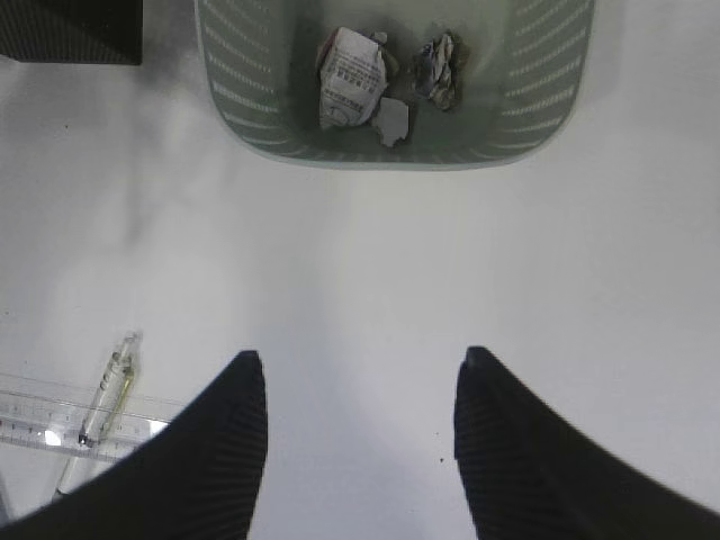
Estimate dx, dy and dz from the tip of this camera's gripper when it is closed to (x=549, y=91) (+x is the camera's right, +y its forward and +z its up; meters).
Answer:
(0.084, 0.124, 0.095)

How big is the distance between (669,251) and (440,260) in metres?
0.125

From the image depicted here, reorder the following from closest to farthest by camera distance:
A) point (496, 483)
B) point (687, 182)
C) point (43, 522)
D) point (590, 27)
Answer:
point (43, 522) → point (496, 483) → point (590, 27) → point (687, 182)

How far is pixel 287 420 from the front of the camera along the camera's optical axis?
317mm

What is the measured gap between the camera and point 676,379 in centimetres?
30.8

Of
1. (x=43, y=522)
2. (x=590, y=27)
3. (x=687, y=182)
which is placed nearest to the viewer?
(x=43, y=522)

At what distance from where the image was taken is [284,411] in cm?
31.7

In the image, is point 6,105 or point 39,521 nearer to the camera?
point 39,521

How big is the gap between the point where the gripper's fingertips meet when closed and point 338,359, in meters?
0.197

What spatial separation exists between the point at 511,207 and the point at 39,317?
275 mm

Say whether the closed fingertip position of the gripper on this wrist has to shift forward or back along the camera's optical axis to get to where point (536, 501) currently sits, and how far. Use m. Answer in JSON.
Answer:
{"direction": "back", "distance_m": 0.048}

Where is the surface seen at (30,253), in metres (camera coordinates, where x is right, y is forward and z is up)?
(-0.189, 0.318, -0.003)

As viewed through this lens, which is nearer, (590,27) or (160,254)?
(590,27)

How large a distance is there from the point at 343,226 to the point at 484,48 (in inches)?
4.85

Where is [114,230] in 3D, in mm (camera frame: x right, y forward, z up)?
(-141, 316, 11)

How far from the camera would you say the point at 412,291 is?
1.020 feet

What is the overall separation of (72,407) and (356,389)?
0.164 meters

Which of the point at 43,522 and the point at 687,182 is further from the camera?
the point at 687,182

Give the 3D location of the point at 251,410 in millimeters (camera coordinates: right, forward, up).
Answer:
(-21, 103, -30)

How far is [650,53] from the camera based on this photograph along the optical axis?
0.300m

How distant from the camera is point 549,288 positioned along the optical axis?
308 mm

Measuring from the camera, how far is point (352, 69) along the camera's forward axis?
0.282 metres

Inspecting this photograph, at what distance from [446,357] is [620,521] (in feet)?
0.830

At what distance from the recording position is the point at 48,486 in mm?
324

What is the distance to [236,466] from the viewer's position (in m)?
0.095

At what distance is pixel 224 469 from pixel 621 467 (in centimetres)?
5.8

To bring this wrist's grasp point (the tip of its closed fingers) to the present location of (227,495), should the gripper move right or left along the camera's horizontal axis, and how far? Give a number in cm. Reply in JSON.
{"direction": "left", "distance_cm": 2.1}
